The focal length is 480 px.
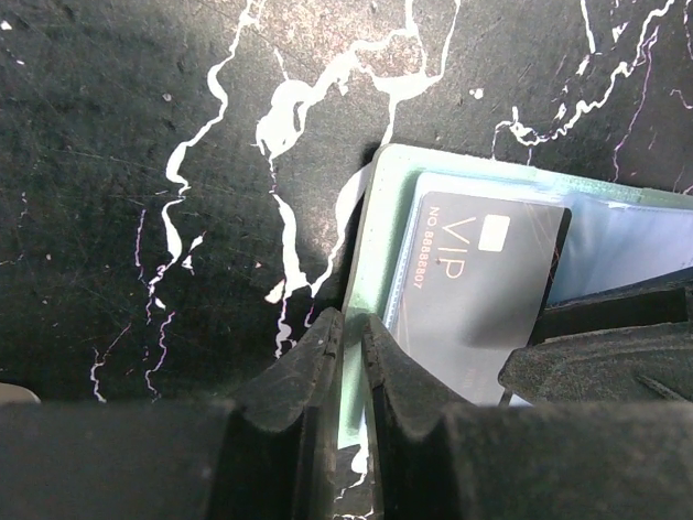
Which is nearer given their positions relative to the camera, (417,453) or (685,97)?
(417,453)

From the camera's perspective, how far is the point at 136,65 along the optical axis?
110mm

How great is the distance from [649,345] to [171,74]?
5.32 inches

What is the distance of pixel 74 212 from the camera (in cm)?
11.7

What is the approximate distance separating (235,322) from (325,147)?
57mm

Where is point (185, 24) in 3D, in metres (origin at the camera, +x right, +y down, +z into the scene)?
(-0.037, -0.054, 0.110)

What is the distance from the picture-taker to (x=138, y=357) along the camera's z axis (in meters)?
0.135

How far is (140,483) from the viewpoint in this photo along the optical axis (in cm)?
3.1

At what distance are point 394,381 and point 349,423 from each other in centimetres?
8.5

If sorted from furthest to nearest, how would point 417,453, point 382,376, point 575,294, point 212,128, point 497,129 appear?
1. point 575,294
2. point 497,129
3. point 212,128
4. point 382,376
5. point 417,453

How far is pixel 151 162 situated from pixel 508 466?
4.40 inches

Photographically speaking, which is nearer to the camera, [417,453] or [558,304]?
[417,453]

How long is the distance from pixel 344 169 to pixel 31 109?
2.95 inches

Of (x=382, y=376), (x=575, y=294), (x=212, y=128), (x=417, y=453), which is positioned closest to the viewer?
(x=417, y=453)

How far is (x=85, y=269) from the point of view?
0.122 metres

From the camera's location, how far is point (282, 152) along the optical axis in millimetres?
127

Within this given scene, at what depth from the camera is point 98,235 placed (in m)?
0.120

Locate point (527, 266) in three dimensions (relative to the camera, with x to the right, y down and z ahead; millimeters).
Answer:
(60, 2, 157)

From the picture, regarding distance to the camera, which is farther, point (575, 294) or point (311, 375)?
point (575, 294)

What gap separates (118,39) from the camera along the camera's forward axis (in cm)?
10.7

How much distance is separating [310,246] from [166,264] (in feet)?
0.129

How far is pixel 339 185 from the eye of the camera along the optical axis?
13.6 cm

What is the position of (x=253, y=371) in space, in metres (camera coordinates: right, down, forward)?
(-0.029, 0.035, 0.148)
